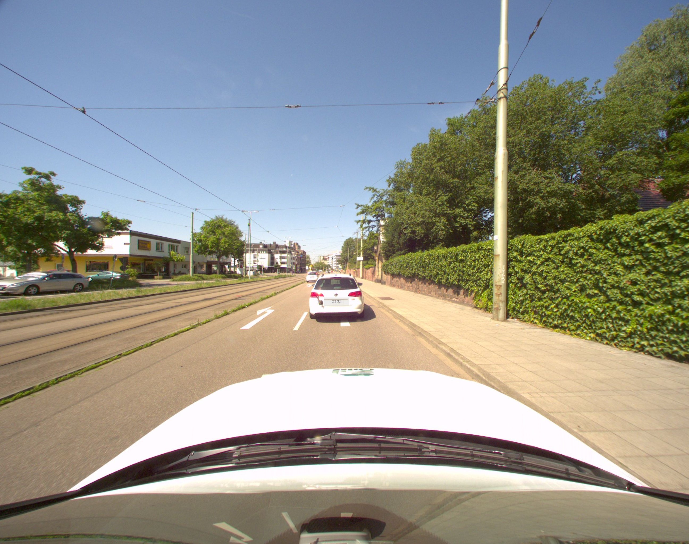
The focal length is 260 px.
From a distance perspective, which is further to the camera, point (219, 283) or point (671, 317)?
point (219, 283)

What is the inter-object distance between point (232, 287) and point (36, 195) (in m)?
15.6

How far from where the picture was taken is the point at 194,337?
6171 mm

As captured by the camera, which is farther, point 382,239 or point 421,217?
point 382,239

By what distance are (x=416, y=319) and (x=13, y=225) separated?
3127 centimetres

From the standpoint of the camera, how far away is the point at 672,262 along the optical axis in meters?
3.82

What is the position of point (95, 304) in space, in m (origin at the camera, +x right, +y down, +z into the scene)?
(-10.96, 1.47, 11.13)

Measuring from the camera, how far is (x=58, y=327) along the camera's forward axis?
22.7ft

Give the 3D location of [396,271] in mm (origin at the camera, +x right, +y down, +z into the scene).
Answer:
(3632, 87, 19893)

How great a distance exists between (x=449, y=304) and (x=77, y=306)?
1509 centimetres

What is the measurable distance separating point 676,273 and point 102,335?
11169mm

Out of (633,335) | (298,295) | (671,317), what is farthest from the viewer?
(298,295)

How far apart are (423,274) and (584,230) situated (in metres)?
9.18

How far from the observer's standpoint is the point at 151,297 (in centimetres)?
1466

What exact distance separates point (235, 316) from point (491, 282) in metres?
8.47

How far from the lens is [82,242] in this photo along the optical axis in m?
23.0

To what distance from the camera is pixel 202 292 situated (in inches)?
709

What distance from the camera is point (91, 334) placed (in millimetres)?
6289

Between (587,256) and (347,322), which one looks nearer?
(587,256)

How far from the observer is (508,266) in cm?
741

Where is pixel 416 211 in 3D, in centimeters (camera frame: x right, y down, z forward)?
(490, -424, 1882)

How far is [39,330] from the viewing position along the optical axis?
656 cm

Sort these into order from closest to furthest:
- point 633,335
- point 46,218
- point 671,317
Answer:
point 671,317 < point 633,335 < point 46,218
